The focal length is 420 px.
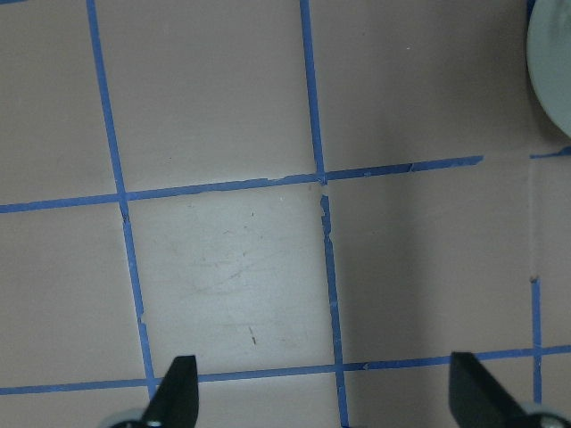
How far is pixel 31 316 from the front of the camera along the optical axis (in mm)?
523

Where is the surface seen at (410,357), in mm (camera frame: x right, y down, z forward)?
(144, 177, 512)

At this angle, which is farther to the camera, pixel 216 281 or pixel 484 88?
pixel 216 281

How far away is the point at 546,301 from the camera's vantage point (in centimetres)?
49.3

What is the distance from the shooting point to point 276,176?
0.480 meters

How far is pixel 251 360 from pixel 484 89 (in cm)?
41.7

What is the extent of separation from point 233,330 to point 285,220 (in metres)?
0.152

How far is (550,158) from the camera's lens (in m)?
0.464

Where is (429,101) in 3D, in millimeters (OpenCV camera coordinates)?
(150, -123, 458)

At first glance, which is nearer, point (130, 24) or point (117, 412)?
point (130, 24)

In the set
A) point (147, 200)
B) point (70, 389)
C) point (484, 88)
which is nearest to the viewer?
point (484, 88)

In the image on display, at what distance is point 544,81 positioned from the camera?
1.420 ft

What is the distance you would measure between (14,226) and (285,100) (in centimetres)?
35.8

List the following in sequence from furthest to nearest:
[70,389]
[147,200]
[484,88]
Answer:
1. [70,389]
2. [147,200]
3. [484,88]

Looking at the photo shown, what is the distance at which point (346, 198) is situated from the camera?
0.481 m

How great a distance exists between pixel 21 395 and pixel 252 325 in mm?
323

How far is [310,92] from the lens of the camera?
0.461 metres

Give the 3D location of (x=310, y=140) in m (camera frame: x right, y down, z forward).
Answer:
(0.020, -0.082, 0.471)

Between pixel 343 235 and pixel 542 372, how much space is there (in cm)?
29.9

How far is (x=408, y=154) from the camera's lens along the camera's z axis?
47.0 centimetres

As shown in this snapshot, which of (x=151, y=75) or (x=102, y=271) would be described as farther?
(x=102, y=271)

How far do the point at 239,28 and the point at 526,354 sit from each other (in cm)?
50.9

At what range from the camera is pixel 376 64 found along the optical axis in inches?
17.84
